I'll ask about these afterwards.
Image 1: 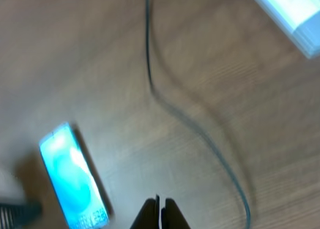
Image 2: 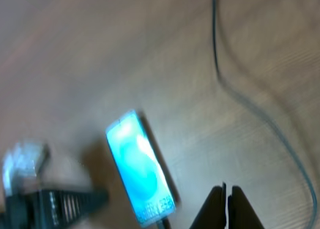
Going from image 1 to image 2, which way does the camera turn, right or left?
Left

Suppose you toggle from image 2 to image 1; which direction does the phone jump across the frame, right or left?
Left

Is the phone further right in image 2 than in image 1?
Yes

